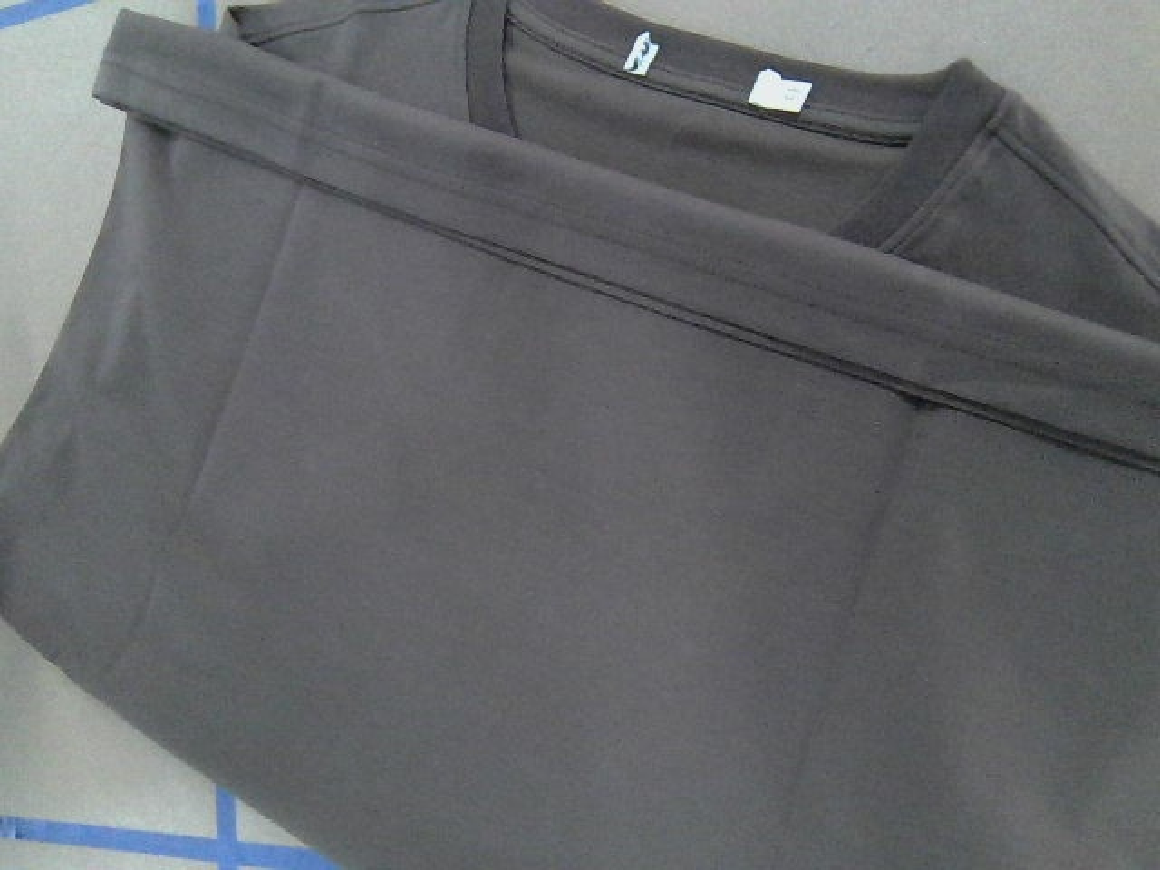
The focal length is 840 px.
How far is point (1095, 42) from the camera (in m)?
0.269
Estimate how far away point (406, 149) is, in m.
0.336
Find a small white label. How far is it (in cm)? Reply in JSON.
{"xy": [774, 91], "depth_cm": 29.8}
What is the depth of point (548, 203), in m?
0.316
